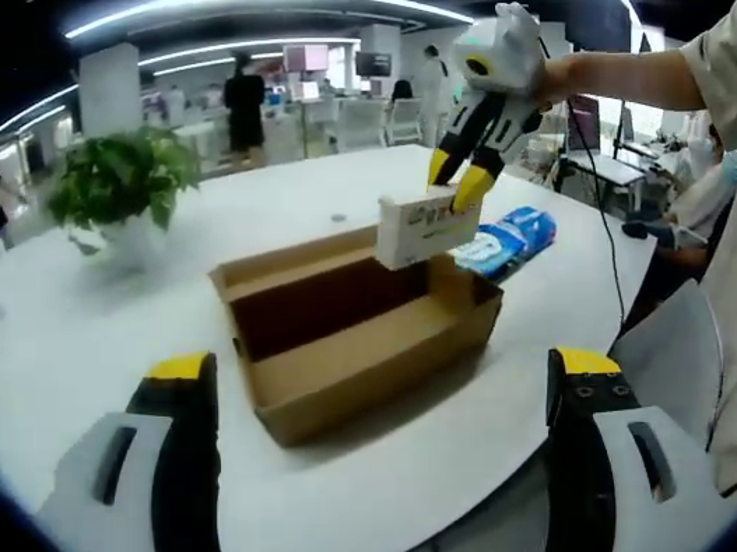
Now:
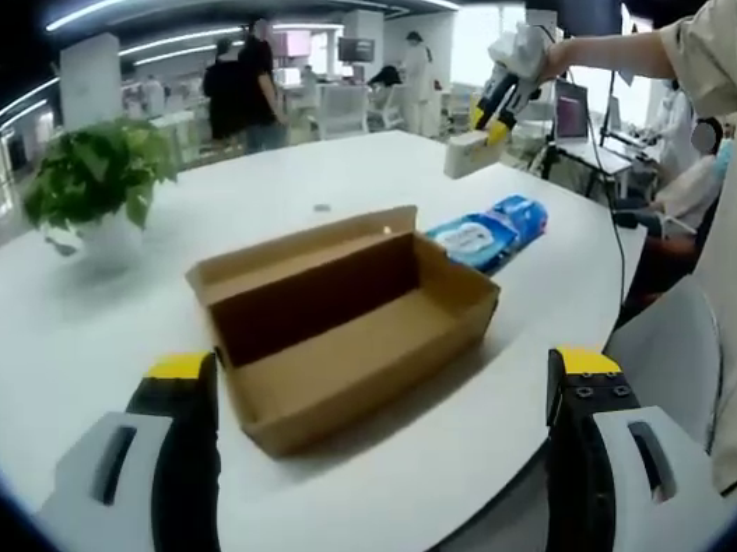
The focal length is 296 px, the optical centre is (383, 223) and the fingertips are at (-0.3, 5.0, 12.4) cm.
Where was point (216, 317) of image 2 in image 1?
[236, 313]
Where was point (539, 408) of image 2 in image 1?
[539, 408]
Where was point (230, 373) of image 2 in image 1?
[246, 364]
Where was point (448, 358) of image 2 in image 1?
[454, 357]
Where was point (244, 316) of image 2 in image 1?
[263, 313]
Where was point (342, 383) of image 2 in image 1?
[353, 377]
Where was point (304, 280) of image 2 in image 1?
[319, 282]
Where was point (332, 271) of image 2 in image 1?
[346, 275]
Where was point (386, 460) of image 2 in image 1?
[392, 451]
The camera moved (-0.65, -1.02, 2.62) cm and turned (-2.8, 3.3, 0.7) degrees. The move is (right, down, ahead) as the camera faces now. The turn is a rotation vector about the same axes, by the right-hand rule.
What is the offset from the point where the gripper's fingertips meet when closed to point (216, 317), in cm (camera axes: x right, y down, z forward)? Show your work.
Match in image 1: (236, 313)
Lens distortion: too large to triangulate
Estimated depth ≈ 27.2 cm
Right of the camera ≈ -18.1 cm
Down from the camera ≈ 10.2 cm
From the fingertips = (right, down, depth) - fingertips = (-18.1, 10.2, 27.2) - (-0.3, 5.0, 12.4) = (-17.8, 5.2, 14.8) cm
Between the fingers? no
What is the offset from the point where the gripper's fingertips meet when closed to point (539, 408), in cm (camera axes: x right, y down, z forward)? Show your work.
Match in image 1: (539, 408)
Lens distortion: too large to triangulate
Estimated depth ≈ 24.9 cm
Right of the camera ≈ 17.5 cm
Down from the camera ≈ 20.7 cm
From the fingertips = (right, down, depth) - fingertips = (17.5, 20.7, 24.9) - (-0.3, 5.0, 12.4) = (17.8, 15.7, 12.5) cm
Between the fingers? no
